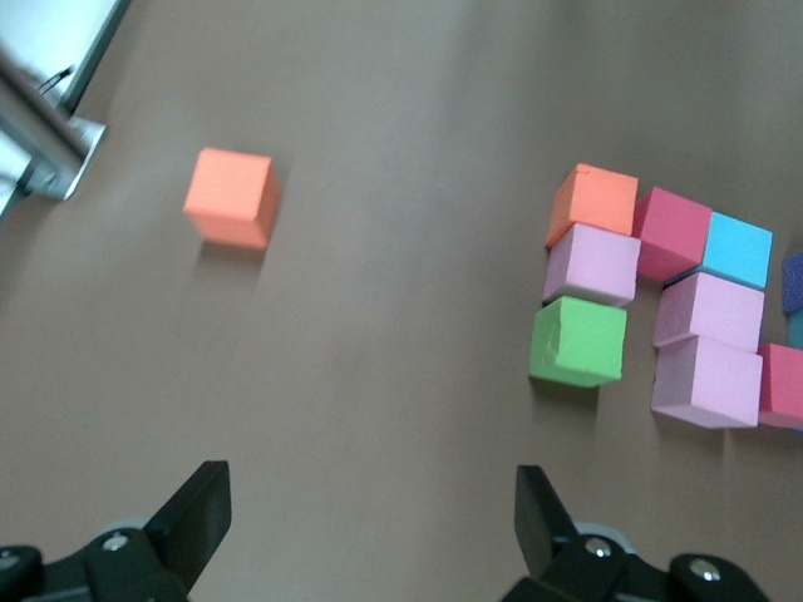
Prompt: Suppose someone at the camera is told the orange block @ (232, 197) is rightward of the pink block @ (592, 262). Were they told the truth?
Response: no

Prompt: In image coordinates where y increases downward, which object has the bigger y value: the pink block @ (592, 262) or the red block @ (782, 376)?
Response: the red block

Prompt: In a horizontally flipped copy of this image, which side of the green block @ (579, 335) would the orange block @ (232, 197) be on, left or right?
Response: right

Prompt: Starting a slow upward pan at the bottom of the picture, which would a viewer see before the other: the pink block @ (592, 262) or the red block @ (782, 376)?
Response: the red block

Prompt: From the camera's view, a person staring at the red block @ (782, 376) hears 'look at the pink block @ (592, 262)'. Which way do they turn, right or left?
Response: left

Prompt: In a right-to-left scan of the image, is the red block @ (782, 376) met after or before the midpoint?
Response: before

